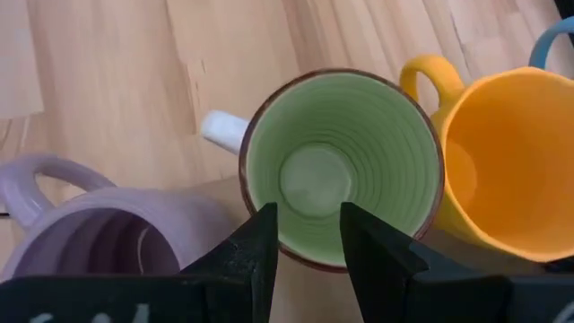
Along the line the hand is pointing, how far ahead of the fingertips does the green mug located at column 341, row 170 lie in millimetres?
74
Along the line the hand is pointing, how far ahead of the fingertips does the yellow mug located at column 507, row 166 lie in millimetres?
80
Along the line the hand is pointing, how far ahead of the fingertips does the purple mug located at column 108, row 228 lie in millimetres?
42
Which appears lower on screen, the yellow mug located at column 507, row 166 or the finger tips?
the finger tips
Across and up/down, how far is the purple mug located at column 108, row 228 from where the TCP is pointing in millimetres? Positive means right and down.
[-108, +34]
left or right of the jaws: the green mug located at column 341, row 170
right
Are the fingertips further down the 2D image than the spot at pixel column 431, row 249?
no
